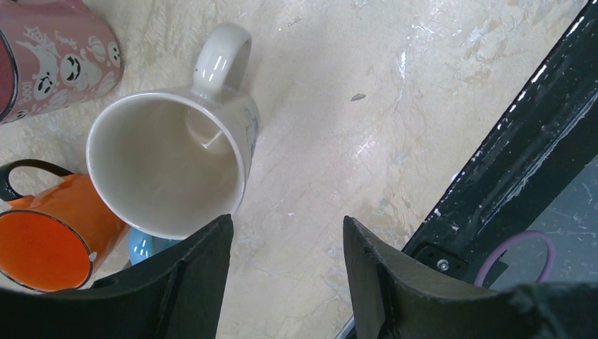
When the blue mug @ (146, 245) and the pink mug @ (60, 70) are compared, the object farther from the robot's fingertips is the pink mug.
Direction to move the gripper sideways, away from the orange mug @ (63, 231): right.
The move from the pink mug @ (60, 70) to the white mug @ (171, 141) in camera left/right, up/down and forward/back is 6.6 centimetres to the right, 4.7 centimetres down and 2.2 centimetres forward.
Vertical direction of the orange mug @ (63, 231) from the white mug @ (171, 141) in the frame: down
